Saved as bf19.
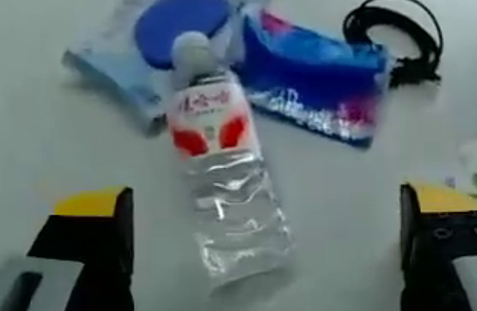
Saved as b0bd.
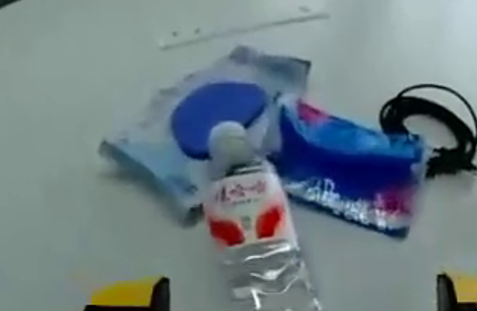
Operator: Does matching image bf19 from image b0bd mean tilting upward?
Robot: No
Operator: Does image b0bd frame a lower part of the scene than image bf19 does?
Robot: No
